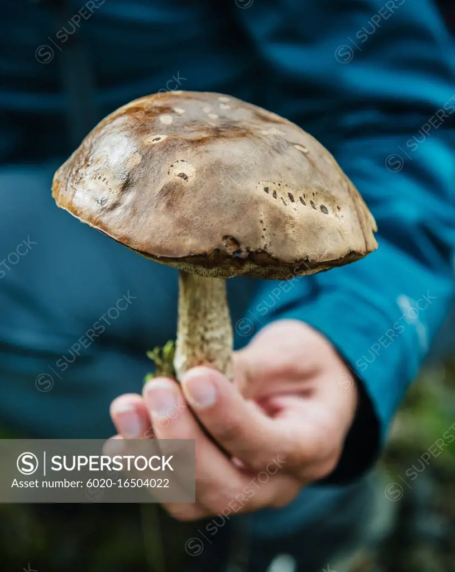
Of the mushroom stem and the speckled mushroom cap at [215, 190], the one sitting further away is the mushroom stem.
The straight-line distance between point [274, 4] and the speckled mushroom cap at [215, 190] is 218 millimetres.
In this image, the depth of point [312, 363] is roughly 431 millimetres.
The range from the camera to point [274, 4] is 470 millimetres.
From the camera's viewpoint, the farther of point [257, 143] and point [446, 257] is point [446, 257].
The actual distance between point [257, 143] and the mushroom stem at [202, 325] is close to 102 millimetres.
